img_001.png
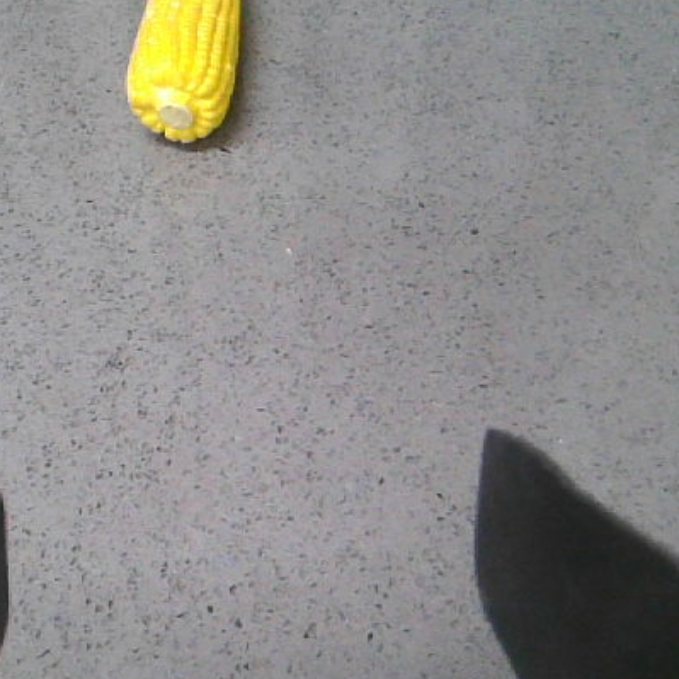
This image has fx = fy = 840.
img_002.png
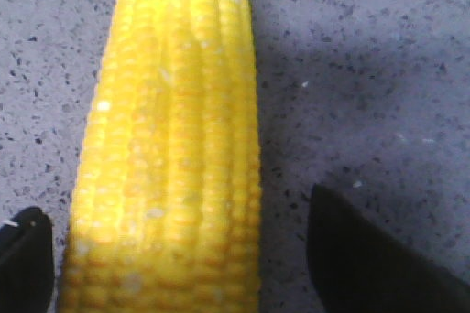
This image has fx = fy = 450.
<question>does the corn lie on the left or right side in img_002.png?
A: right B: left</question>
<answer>B: left</answer>
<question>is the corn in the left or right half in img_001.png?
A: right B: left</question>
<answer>B: left</answer>
